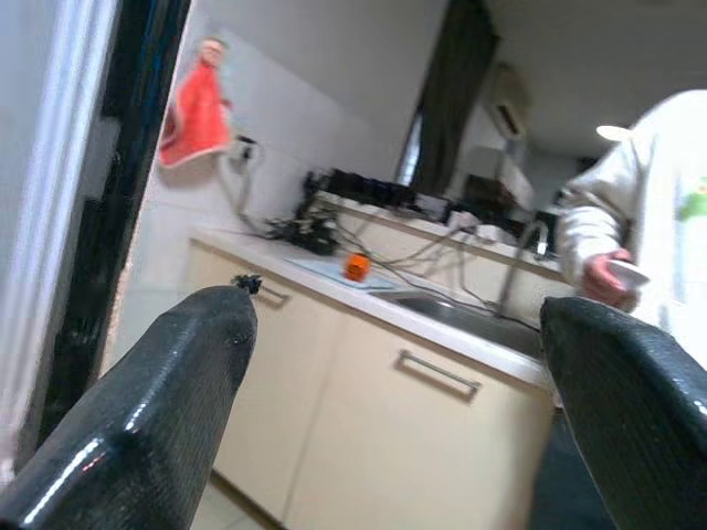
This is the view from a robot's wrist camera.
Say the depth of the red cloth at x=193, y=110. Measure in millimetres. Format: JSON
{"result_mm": 1118}
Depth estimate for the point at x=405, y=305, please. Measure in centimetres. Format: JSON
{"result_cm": 109.0}
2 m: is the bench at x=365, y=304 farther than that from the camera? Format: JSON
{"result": false}
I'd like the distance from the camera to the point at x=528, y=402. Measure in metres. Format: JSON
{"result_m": 0.877}
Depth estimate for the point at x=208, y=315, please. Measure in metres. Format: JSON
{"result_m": 0.080}
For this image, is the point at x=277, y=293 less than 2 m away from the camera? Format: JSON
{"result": true}
